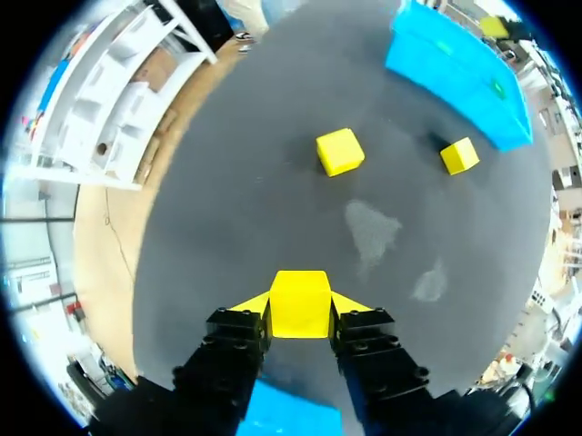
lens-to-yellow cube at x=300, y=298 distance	10 cm
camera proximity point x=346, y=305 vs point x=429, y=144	point x=346, y=305
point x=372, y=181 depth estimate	18 cm
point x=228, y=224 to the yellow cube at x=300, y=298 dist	13 cm
